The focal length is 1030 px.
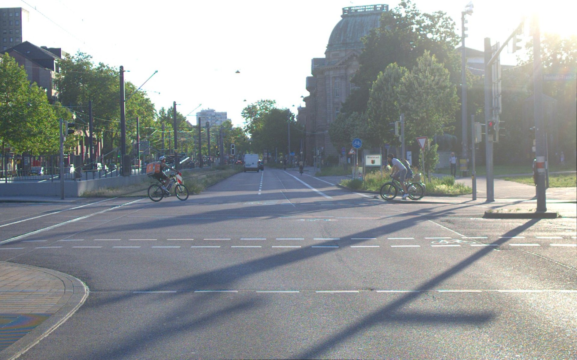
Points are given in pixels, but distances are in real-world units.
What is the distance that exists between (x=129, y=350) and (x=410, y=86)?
48.6m

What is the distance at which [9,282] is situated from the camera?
42.3ft

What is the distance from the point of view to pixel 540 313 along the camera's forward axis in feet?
33.9

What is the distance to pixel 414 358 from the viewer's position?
26.5 feet

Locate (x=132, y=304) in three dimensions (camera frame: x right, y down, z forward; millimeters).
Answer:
(-1638, 1364, 10980)

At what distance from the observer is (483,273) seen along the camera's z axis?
46.4 ft

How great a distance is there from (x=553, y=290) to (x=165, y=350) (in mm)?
5734

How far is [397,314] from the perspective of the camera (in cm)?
1032

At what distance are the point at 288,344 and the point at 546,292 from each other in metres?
4.74

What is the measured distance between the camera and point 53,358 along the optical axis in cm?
801

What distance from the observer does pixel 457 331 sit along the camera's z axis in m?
9.33

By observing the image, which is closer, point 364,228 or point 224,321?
point 224,321

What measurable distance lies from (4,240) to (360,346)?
13.8 meters

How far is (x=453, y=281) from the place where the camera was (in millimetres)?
13099

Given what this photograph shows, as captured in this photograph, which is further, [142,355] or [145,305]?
[145,305]

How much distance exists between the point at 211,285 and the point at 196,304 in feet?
5.44

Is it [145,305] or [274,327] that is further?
[145,305]

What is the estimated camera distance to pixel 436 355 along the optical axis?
810 cm

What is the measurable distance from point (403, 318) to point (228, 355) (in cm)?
253

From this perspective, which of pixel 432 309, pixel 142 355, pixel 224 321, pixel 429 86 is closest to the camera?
pixel 142 355

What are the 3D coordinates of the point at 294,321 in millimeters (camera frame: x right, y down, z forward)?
(78, 1380, 9872)

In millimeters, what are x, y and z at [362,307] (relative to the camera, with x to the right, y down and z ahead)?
(793, 1368, 10806)

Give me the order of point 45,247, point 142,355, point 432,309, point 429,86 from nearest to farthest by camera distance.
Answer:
point 142,355 < point 432,309 < point 45,247 < point 429,86
